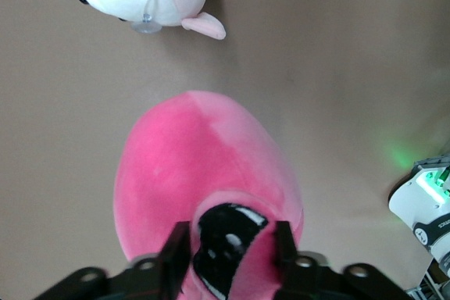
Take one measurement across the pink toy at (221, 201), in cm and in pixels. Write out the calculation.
Physical size ~ 12.4 cm
Opposite edges: (114, 201), (301, 201)
Size in the image = 301 - 114 = 187 px
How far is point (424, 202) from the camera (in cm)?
65.8
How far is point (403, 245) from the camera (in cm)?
92.6
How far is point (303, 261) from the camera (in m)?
0.12
